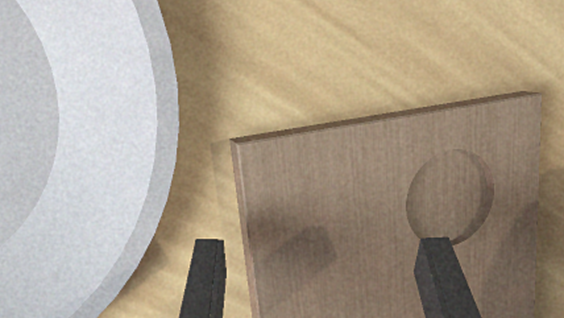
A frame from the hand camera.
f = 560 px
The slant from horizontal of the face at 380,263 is 0°.
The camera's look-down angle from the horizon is 68°.
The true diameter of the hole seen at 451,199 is 29 millimeters.
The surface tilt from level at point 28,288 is 23°.
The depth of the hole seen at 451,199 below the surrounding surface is 3 millimeters.
